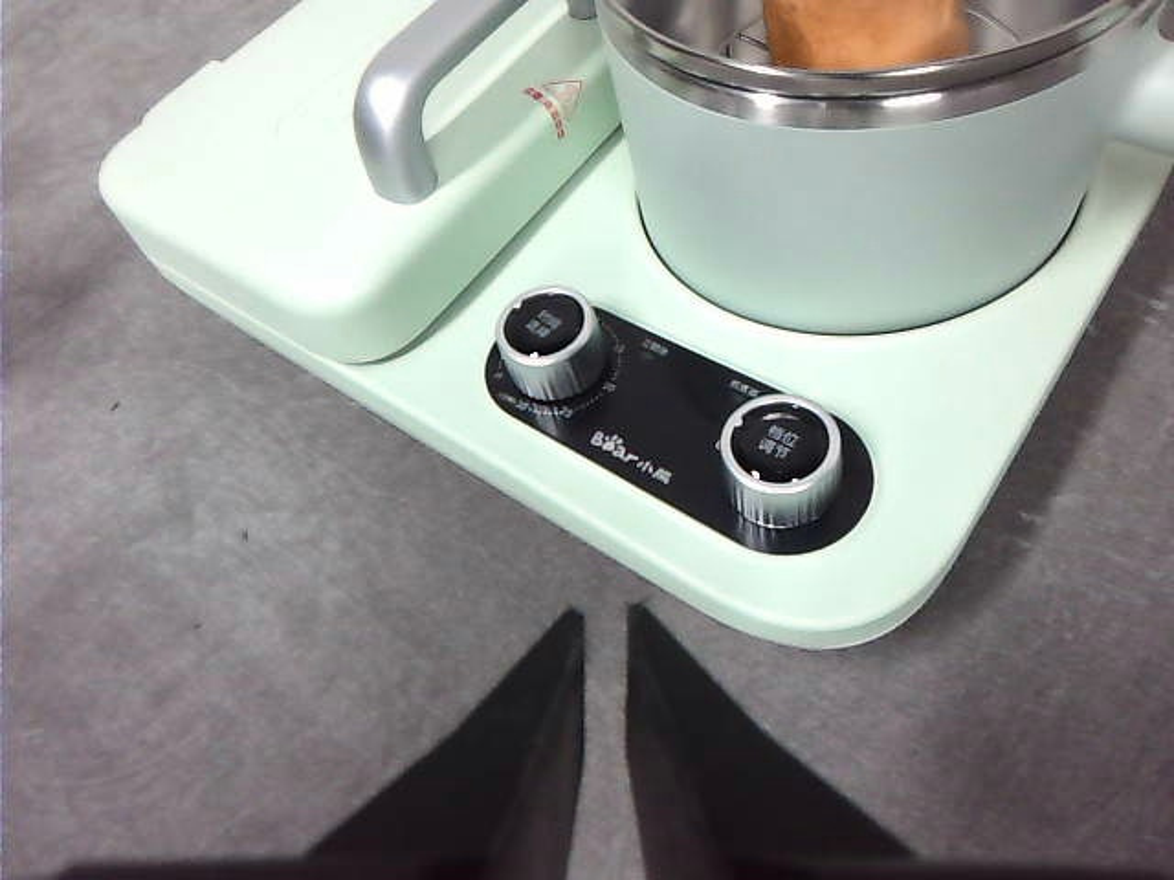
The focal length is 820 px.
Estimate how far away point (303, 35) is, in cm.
35.5
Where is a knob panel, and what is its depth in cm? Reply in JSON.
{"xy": [679, 422], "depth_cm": 25.6}
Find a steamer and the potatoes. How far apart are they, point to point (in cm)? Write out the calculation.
Steamer: at (881, 202), depth ≈ 21.7 cm
Potatoes: at (863, 28), depth ≈ 22.0 cm
Difference in the image plane ≈ 4.7 cm
Depth difference = 22.0 − 21.7 = 0.3 cm
Distance = √(difference in the image plane² + depth difference²) = √(4.7² + 0.3²) = 4.7 cm
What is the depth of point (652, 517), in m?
0.242
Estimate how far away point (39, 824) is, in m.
0.286
